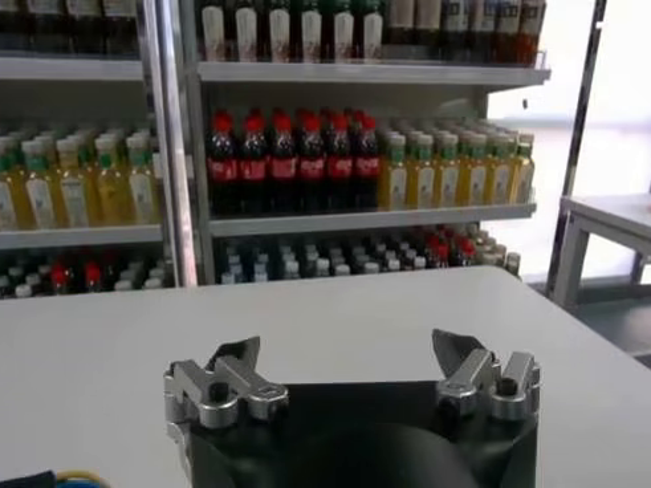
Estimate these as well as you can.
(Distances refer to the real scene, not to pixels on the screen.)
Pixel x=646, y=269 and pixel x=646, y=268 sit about 8 millimetres from each other.
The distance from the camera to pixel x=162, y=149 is 881 millimetres.
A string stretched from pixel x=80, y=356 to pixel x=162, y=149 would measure 566 millimetres.
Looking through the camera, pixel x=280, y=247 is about 1275 millimetres away.
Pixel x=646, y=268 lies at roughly 2203 millimetres from the camera.
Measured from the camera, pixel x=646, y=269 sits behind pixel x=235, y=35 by 1202 millimetres.
